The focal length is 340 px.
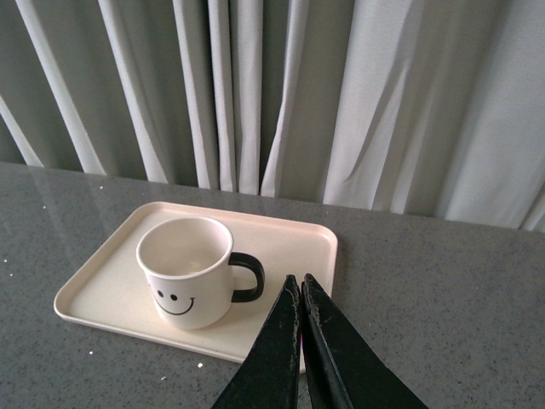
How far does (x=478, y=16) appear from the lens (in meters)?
0.380

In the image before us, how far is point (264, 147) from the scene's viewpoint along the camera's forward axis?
0.535 m

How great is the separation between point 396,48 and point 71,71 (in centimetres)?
47.8

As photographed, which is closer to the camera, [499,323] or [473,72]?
[499,323]

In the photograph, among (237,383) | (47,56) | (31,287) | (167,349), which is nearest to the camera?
(237,383)

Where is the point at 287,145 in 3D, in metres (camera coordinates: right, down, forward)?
(0.022, -0.097, 0.521)

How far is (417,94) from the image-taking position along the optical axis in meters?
0.422

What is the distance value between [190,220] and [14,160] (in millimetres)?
573

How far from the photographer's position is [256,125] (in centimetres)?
49.8

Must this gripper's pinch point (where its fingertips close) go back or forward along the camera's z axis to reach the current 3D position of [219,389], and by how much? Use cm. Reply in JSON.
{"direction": "forward", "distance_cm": 21.1}

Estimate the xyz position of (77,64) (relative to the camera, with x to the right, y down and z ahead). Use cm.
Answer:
(-30.6, -22.7, 52.7)

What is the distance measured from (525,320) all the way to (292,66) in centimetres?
40.4

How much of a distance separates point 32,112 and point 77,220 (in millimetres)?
254

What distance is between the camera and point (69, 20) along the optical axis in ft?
1.627

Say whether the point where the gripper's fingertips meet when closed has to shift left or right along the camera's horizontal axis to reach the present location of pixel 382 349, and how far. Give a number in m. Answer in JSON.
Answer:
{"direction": "right", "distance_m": 0.105}

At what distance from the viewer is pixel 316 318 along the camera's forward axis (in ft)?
0.257

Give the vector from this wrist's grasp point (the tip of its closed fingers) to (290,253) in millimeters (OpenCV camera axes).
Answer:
(17, 39, 362)

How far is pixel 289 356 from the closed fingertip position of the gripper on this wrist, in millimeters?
35

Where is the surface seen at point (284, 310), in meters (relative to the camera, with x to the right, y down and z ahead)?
(0.003, 0.024, 0.081)

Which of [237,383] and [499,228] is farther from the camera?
[499,228]

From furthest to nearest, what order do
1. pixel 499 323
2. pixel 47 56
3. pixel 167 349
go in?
pixel 47 56 > pixel 499 323 > pixel 167 349

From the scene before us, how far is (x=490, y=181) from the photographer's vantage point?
468mm

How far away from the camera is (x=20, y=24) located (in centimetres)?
53.5

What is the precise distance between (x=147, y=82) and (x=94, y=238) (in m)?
0.246

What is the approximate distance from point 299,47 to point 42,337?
17.39 inches

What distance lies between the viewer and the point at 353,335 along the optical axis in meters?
0.073
